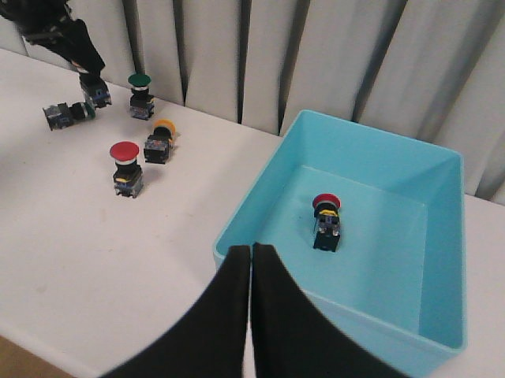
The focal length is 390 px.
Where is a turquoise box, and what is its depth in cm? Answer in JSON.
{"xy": [390, 287], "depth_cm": 48.2}
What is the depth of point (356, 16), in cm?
52.4
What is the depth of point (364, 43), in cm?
54.9
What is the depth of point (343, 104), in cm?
61.7
